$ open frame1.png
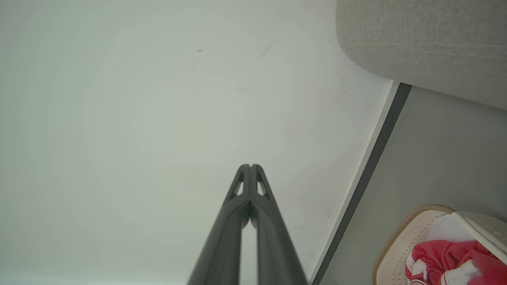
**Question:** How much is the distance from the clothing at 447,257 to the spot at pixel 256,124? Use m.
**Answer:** 0.505 m

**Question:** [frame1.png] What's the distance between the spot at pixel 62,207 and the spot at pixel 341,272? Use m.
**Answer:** 1.114 m

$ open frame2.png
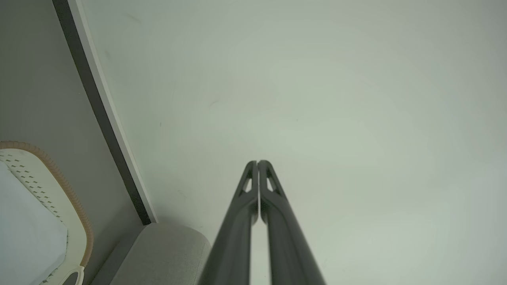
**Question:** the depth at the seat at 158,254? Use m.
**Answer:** 0.597 m

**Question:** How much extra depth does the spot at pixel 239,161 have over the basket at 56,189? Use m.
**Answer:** 0.310 m

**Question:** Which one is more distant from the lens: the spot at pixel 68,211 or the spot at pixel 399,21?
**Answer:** The spot at pixel 399,21

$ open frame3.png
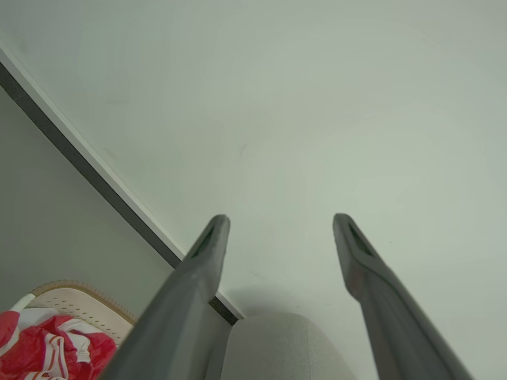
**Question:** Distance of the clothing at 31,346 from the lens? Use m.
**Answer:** 0.345 m

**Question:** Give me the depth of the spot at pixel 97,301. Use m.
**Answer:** 0.401 m

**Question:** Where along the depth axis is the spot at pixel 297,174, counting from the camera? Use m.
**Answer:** 0.592 m

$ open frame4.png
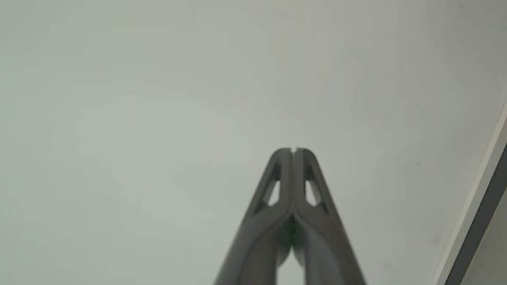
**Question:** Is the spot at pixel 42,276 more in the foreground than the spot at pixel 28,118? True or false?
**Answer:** False

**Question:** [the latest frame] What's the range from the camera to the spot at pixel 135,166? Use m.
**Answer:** 0.656 m

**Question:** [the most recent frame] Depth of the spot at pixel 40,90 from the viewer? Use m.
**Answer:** 0.593 m

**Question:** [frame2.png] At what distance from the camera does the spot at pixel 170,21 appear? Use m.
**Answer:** 0.455 m

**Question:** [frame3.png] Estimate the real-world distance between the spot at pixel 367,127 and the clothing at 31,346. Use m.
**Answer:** 0.661 m

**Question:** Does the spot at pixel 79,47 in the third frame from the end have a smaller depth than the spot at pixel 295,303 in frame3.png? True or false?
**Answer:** True

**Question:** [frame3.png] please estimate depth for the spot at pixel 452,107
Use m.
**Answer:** 0.487 m

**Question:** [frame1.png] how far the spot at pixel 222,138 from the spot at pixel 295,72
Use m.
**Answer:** 0.271 m

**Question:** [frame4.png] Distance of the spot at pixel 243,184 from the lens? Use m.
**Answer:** 0.664 m

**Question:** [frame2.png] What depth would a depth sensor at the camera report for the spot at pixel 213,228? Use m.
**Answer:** 0.823 m

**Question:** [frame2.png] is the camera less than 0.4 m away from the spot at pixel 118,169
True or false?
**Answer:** False

